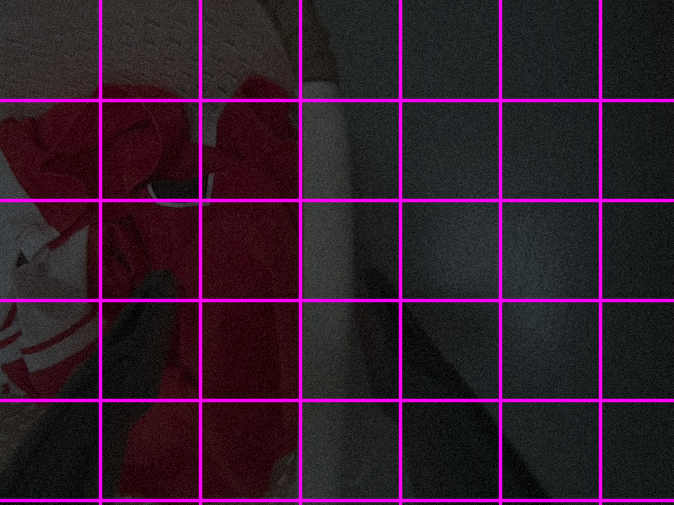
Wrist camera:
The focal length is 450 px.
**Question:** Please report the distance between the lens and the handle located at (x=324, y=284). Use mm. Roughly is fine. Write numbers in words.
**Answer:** ninety millimetres

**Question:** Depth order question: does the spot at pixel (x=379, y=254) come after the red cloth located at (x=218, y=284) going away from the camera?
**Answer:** yes

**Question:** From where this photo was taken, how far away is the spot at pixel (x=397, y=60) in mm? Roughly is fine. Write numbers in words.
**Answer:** two hundred thirty-two millimetres

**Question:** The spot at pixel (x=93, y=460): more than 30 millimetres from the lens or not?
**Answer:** yes

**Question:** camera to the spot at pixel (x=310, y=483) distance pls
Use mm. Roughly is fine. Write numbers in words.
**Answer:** ninety-two millimetres

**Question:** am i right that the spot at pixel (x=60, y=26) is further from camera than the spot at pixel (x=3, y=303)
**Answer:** no

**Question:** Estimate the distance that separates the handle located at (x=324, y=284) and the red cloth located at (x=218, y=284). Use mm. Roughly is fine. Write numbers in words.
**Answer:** ninety-five millimetres

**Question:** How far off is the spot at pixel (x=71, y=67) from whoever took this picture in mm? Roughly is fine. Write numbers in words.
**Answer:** one hundred ninety millimetres

